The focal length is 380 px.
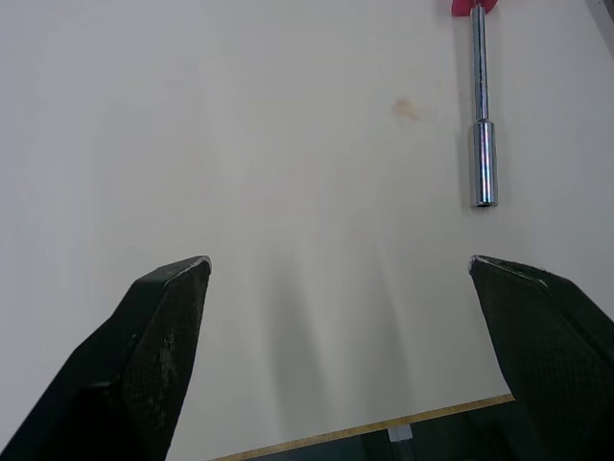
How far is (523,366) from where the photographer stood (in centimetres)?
7.8

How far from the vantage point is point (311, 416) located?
15.1cm

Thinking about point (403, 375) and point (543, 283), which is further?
point (403, 375)

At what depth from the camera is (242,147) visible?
7.05 inches

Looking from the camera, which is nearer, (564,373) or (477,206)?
(564,373)

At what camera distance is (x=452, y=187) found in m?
0.16

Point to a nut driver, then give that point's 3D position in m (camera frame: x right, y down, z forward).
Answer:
[484,144], at (0.070, -0.035, 0.151)

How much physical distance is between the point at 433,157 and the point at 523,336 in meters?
0.10

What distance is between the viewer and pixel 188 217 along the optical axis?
178 mm

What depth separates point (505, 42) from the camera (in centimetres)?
16.4

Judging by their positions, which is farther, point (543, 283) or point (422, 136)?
point (422, 136)

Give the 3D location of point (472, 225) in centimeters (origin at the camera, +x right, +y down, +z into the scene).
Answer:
(6.5, -0.3, 15.1)

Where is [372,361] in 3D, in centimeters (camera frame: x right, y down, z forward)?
(2.5, 5.1, 15.0)

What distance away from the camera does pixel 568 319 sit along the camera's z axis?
0.07 meters

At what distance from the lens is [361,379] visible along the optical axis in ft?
0.49

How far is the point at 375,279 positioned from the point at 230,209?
0.07m

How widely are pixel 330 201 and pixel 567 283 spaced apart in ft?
0.34

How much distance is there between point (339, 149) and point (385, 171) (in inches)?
0.90
